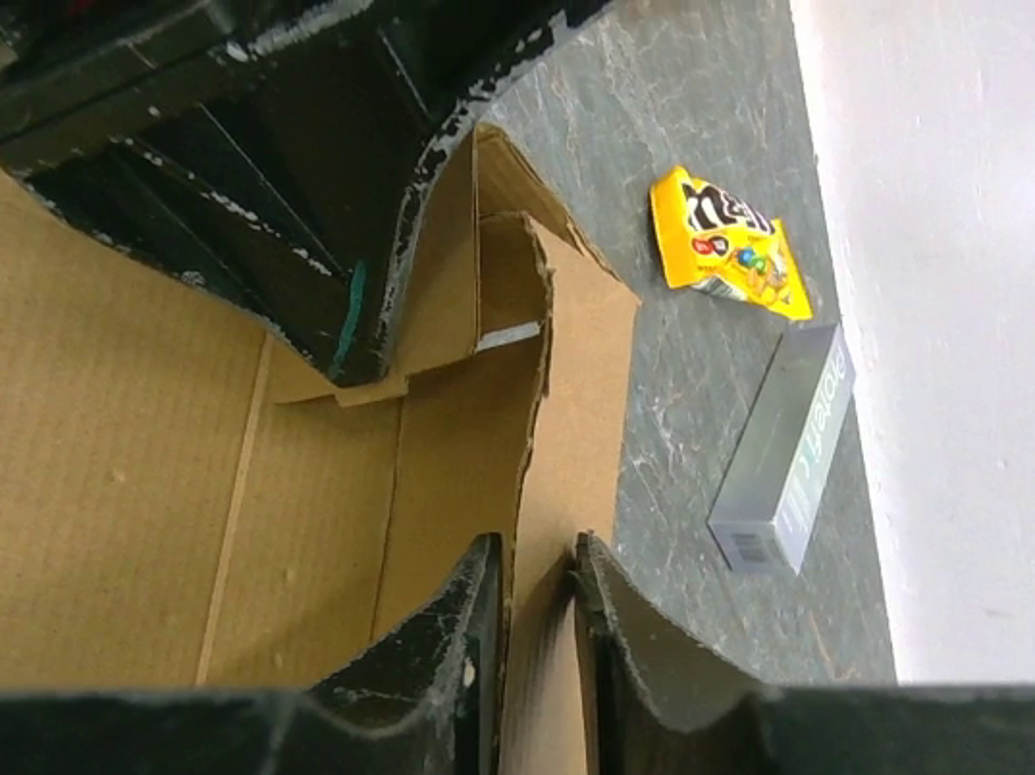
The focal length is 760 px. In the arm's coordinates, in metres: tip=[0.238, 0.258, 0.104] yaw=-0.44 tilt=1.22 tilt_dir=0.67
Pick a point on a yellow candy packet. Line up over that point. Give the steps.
Yellow candy packet: pixel (719, 249)
Going straight down, the gripper lands at: (536, 556)
Gap right in the picture ~ 0.207 m
Gap up in the picture ~ 0.144 m
Picture right, in the arm's axes = (cos(yaw), sin(yaw)) = (cos(-0.44), sin(-0.44)) = (0.905, -0.426)
Picture up, in the arm's axes = (-sin(yaw), cos(yaw)) = (0.426, 0.905)
Move = gap right * picture right + gap up * picture up = 0.207 * (0.905, -0.426) + 0.144 * (0.426, 0.905) = (0.249, 0.042) m
Goal = tip + move = (0.238, 0.258) + (0.249, 0.042) = (0.487, 0.300) m
Distance to move = sqrt(0.249**2 + 0.042**2) = 0.253 m
Already lined up (within 0.02 m)? 0.253 >= 0.02, so no
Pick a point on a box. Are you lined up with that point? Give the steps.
Box: pixel (768, 502)
Going straight down, the gripper lands at: (536, 556)
Gap right in the picture ~ 0.260 m
Gap up in the picture ~ 0.025 m
Picture right, in the arm's axes = (cos(yaw), sin(yaw)) = (cos(-0.44), sin(-0.44)) = (0.905, -0.426)
Picture up, in the arm's axes = (-sin(yaw), cos(yaw)) = (0.426, 0.905)
Move = gap right * picture right + gap up * picture up = 0.260 * (0.905, -0.426) + 0.025 * (0.426, 0.905) = (0.246, -0.088) m
Goal = tip + move = (0.238, 0.258) + (0.246, -0.088) = (0.484, 0.170) m
Distance to move = sqrt(0.246**2 + (-0.088)**2) = 0.261 m
Lined up (within 0.02 m)? 0.261 >= 0.02, so no
